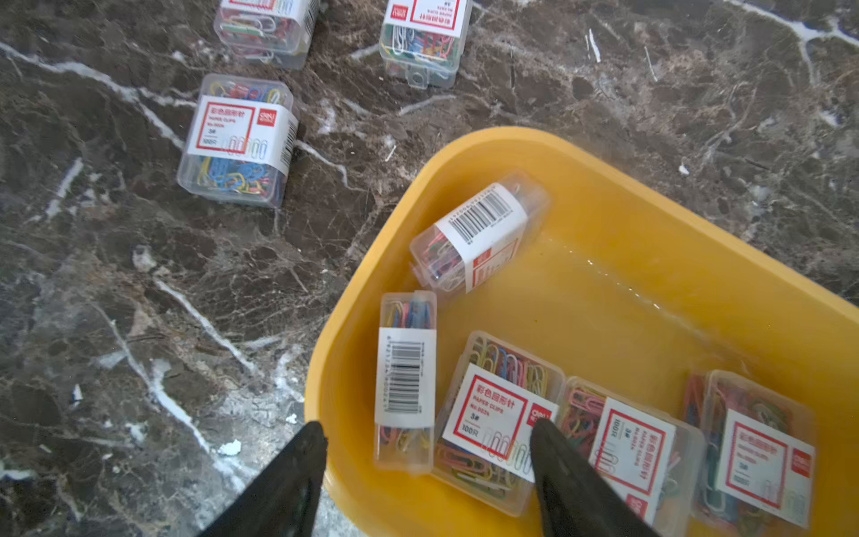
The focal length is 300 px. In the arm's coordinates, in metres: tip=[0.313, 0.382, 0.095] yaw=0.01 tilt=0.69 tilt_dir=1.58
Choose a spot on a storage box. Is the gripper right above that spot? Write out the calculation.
Storage box: at (512, 135)
Spot straight below the gripper: (430, 423)
Offset right in the image ≈ 0.035 m
Offset up in the image ≈ 0.111 m
Image right, in the arm's axes = (cos(yaw), sin(yaw)) = (cos(0.01), sin(0.01)) = (1.000, 0.010)
Image up, in the arm's axes = (-sin(yaw), cos(yaw)) = (-0.010, 1.000)
Move = offset right · image right + offset up · image up = 0.035 · (1.000, 0.010) + 0.111 · (-0.010, 1.000) = (0.034, 0.111) m
Goal = tip + move = (0.313, 0.382) + (0.034, 0.111) = (0.347, 0.493) m
Length of the move = √(0.034² + 0.111²) = 0.116 m
Lined up (within 0.02 m)? 0.116 ≥ 0.02, so no
